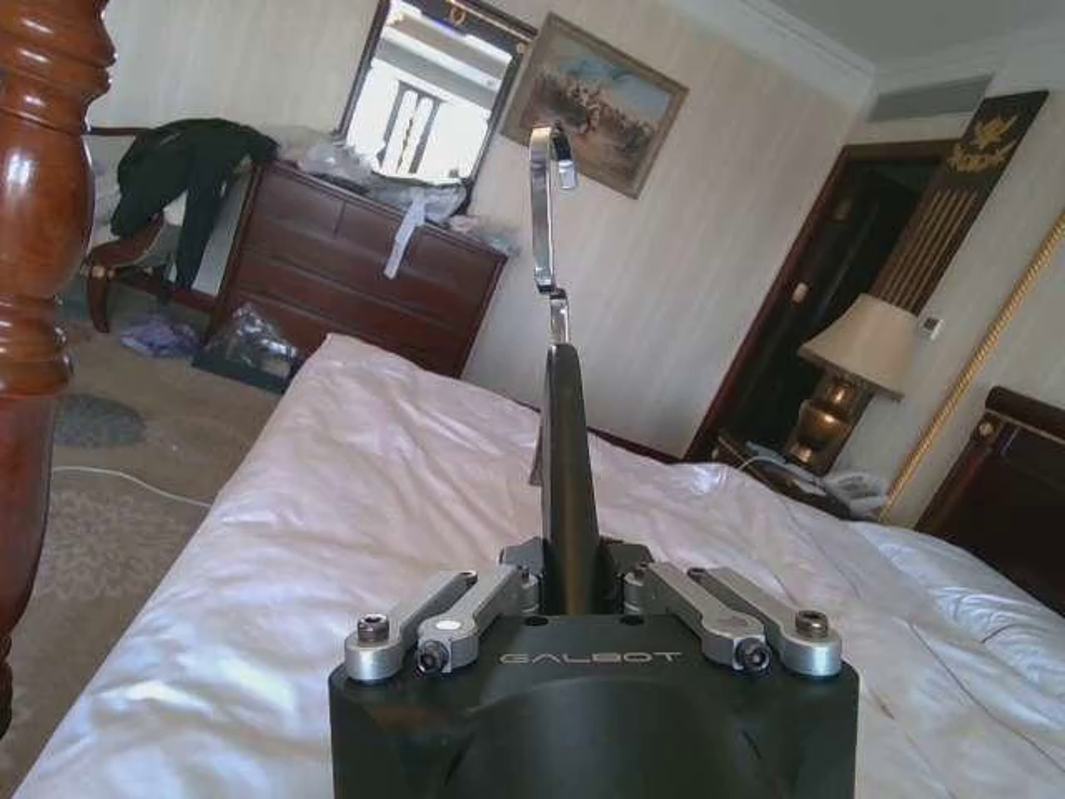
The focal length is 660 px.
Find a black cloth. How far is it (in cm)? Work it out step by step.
Position in the image: (190, 157)
Edges: (129, 150), (220, 209)
Span in pixels = √((220 - 129)² + (209 - 150)²) = 108 px
Real span ≈ 41.2 cm
Depth = focal length · real span / span in pixels = 660 · 41.2 / 108 = 251.8 cm
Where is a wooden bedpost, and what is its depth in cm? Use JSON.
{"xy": [57, 54], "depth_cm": 45.1}
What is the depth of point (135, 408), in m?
2.205
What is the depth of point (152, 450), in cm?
201.3
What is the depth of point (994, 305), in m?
2.407
